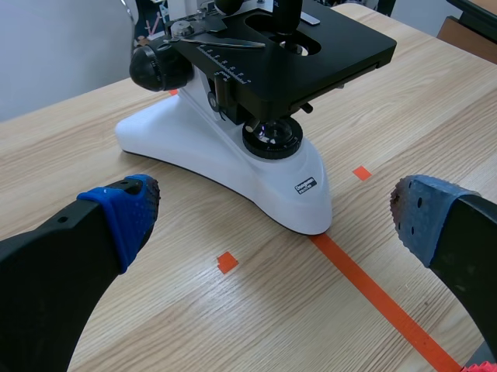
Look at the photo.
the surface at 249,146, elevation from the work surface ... 8 cm
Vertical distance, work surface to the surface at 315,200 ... 5 cm
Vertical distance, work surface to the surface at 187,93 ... 9 cm
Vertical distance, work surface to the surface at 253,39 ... 19 cm
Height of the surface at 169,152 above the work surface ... 4 cm
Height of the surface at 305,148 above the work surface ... 7 cm
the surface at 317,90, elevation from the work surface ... 18 cm
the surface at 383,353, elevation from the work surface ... 0 cm
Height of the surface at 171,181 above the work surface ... 0 cm
